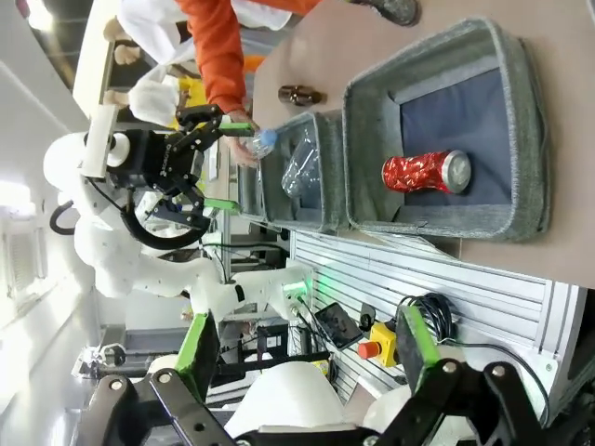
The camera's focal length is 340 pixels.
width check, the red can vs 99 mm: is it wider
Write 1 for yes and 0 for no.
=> 0
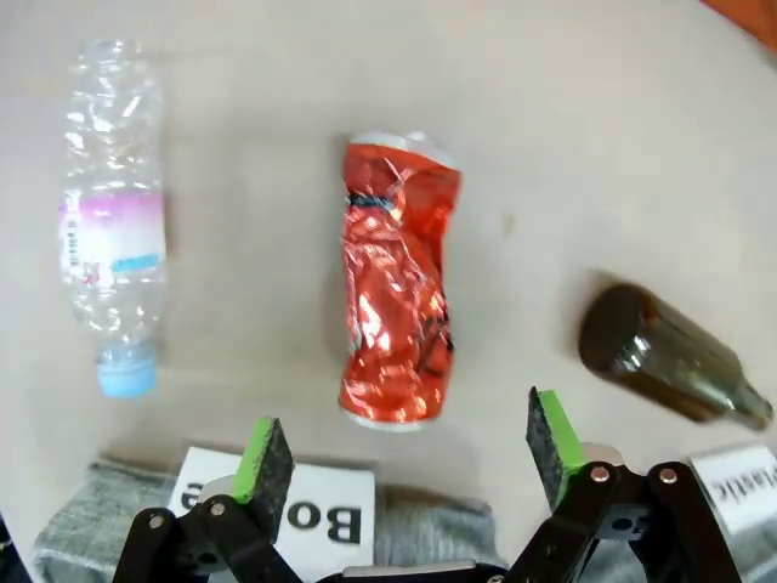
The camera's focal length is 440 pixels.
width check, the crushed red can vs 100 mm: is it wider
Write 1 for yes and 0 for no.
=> 0
